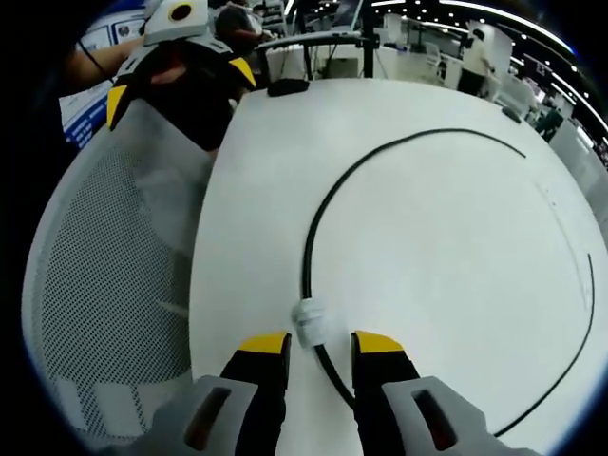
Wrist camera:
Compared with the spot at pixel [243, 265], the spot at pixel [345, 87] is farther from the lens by 8 inches.
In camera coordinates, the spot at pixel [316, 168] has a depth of 9 inches.
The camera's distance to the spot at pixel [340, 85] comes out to 15 inches.
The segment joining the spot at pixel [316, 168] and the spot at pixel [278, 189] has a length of 2 inches.
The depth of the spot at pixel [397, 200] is 7 inches.
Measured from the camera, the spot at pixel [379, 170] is 8 inches away.
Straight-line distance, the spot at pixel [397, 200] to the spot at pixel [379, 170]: 2 inches.
